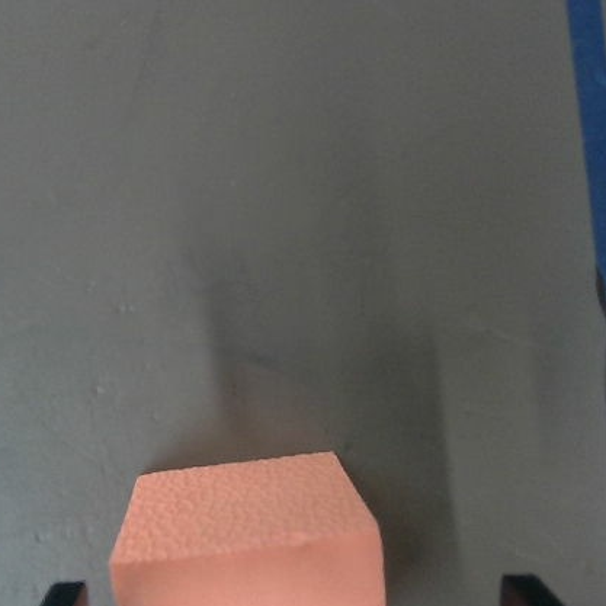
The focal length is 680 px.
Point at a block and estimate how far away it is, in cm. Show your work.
Pixel: (247, 582)
Edge pixels: (115, 594), (382, 572)
Apparent size = sqrt((382 - 115)^2 + (594 - 572)^2) = 268 px
Physical size: about 6.0 cm
Depth = focal length * physical size / apparent size = 680 * 6.0 / 268 = 15.2 cm
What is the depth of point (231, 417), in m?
0.206
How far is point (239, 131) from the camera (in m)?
0.194
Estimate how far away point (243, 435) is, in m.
0.207
